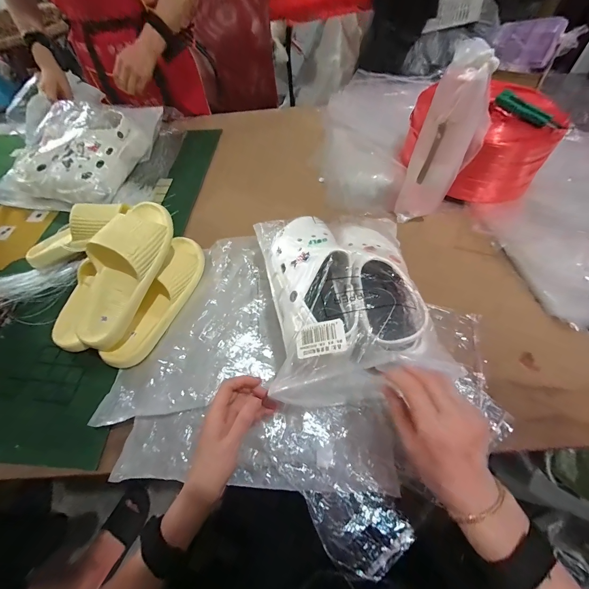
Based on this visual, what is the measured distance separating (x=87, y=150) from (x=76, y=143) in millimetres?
29

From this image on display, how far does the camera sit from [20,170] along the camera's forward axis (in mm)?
654

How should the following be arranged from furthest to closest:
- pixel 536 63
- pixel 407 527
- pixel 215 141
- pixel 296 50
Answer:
pixel 296 50
pixel 536 63
pixel 215 141
pixel 407 527

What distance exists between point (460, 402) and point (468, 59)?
17.50 inches

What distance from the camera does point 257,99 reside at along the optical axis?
1.321 metres

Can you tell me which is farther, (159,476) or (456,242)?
(456,242)

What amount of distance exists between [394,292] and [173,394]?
1.099 feet

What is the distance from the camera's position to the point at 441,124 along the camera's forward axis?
1.448ft

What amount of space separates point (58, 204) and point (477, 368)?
92.4cm

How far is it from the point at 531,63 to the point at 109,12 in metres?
1.808

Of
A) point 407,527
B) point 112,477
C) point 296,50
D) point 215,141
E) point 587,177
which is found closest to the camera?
point 407,527

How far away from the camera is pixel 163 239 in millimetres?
467

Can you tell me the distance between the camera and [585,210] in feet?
1.661

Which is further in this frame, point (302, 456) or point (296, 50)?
point (296, 50)

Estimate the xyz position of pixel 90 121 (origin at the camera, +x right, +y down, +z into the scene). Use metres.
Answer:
(-0.483, -0.408, 0.672)

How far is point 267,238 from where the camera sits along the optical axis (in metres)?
0.487

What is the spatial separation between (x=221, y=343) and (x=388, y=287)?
0.864 ft

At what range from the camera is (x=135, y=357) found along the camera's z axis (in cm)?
46.2

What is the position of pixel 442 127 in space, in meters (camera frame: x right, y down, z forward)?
(0.230, -0.260, 0.442)

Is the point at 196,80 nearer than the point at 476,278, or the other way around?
the point at 476,278

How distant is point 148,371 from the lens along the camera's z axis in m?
0.433

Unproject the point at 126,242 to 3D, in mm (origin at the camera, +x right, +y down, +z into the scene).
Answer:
(-258, -80, 436)

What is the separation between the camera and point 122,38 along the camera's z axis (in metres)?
0.726
